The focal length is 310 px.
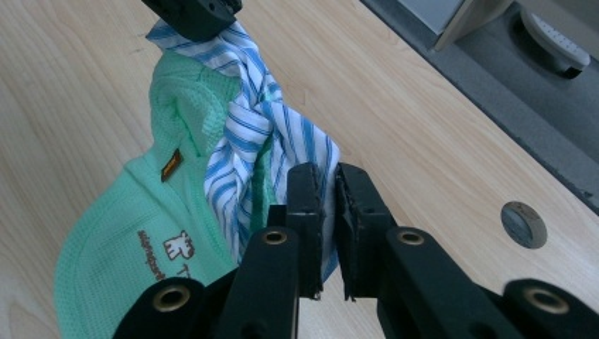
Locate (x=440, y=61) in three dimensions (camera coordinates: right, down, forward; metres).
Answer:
(0.596, -0.455, 1.292)

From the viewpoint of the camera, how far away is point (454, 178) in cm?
31.6

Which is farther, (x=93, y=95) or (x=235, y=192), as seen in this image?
(x=93, y=95)

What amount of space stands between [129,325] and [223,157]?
7.0cm

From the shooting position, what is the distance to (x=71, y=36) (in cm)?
32.0

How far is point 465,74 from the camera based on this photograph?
1.28 m

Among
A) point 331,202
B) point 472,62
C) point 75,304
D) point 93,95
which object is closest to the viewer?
point 331,202

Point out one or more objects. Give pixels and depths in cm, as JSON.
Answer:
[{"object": "knot", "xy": [247, 117], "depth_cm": 10.0}, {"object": "green bag", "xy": [127, 233], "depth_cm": 23.5}]

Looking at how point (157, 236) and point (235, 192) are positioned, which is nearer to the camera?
point (235, 192)

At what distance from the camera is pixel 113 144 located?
10.67 inches

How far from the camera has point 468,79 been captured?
1.26m

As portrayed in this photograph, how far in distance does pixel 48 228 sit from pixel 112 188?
51 mm

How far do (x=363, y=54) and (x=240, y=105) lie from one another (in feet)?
1.05

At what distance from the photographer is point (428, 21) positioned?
129.2cm

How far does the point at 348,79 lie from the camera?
0.36 metres

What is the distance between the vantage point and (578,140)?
119.3 cm

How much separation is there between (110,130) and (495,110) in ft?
4.38

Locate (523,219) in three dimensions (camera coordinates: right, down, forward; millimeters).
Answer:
(229, 52, 312)
